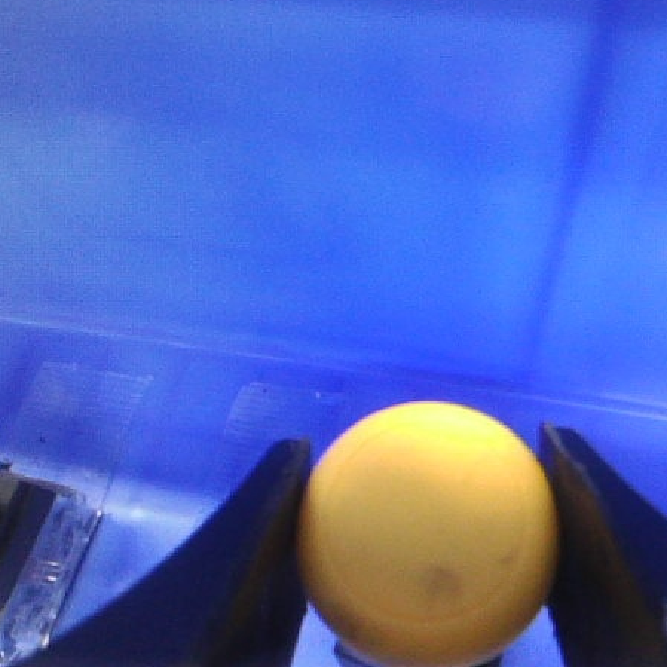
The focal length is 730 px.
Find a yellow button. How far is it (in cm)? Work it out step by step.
Pixel: (427, 532)
Opposite edges: (299, 534), (556, 534)
Size in pixels = 556 - 299 = 257 px
Actual size ~ 3.4 cm
Depth = focal length * actual size / size in pixels = 730 * 3.4 / 257 = 9.7 cm
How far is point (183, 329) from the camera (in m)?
0.192
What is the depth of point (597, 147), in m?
0.107
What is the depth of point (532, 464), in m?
0.105
